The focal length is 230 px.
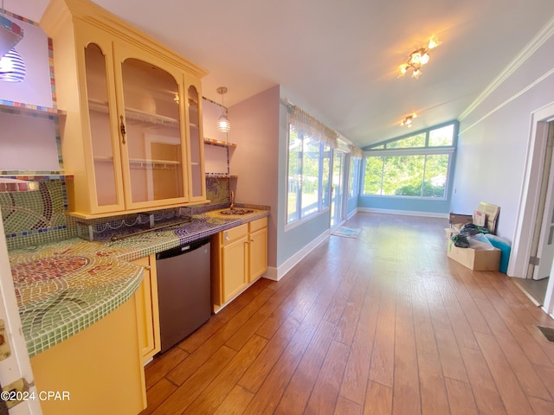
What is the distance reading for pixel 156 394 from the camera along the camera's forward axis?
1.37m

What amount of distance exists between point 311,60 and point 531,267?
3.61m

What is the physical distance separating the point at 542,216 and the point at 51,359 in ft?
14.3

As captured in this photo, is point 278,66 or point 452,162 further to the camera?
point 452,162

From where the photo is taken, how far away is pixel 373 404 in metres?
1.33

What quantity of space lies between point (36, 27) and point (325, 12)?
73.0 inches

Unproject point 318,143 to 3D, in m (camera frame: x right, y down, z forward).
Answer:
(0.73, -1.10, 3.90)

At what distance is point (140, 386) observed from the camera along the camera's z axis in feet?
3.52

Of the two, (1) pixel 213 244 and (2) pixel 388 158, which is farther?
(2) pixel 388 158

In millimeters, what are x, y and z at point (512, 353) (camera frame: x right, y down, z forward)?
(1758, 1091, 1689)

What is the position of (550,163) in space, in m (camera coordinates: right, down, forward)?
(3.14, -0.50, 2.60)

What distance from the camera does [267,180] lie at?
2688 millimetres

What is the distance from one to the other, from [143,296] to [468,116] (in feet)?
24.4

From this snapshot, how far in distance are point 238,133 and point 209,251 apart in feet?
5.04

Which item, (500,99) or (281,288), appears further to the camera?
(500,99)

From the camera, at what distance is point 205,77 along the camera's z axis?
219cm

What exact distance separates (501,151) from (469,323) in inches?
116

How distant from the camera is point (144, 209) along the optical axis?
164 centimetres

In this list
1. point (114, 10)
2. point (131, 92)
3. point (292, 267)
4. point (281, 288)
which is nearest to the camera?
point (114, 10)

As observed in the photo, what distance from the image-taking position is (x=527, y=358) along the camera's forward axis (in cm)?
164

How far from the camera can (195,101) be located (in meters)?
1.98

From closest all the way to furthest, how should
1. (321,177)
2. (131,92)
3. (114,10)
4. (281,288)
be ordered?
(114,10), (131,92), (281,288), (321,177)

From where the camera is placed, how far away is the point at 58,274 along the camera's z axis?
1.03 meters
